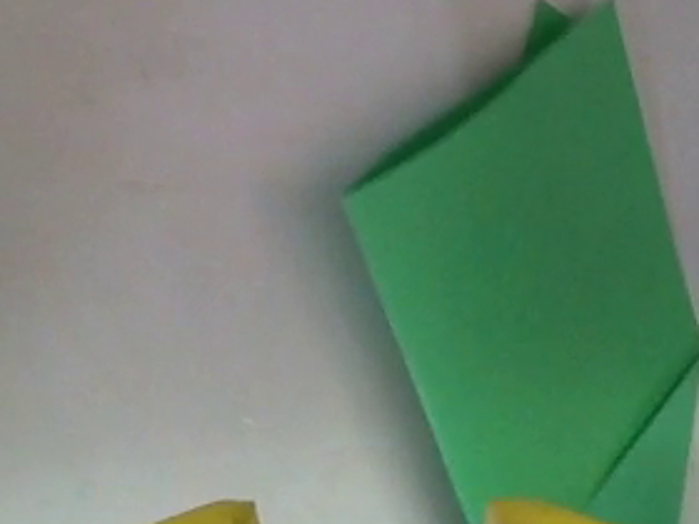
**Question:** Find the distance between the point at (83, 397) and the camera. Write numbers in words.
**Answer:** one hundred sixty millimetres

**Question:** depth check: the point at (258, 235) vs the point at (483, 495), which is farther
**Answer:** the point at (483, 495)

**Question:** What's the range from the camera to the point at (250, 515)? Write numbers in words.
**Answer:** ninety millimetres

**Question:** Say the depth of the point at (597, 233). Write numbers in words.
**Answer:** two hundred twenty-nine millimetres

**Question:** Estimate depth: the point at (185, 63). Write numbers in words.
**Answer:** one hundred sixty-six millimetres

